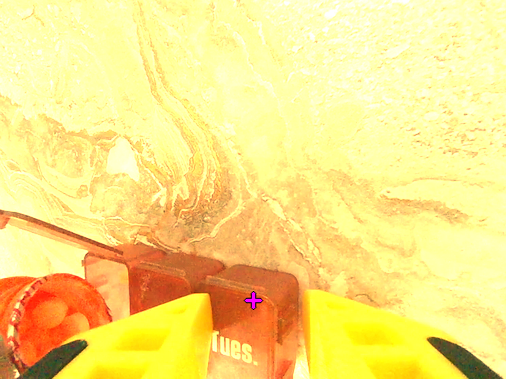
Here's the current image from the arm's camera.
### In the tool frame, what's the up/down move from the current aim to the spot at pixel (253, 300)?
Up: 0.6 cm.

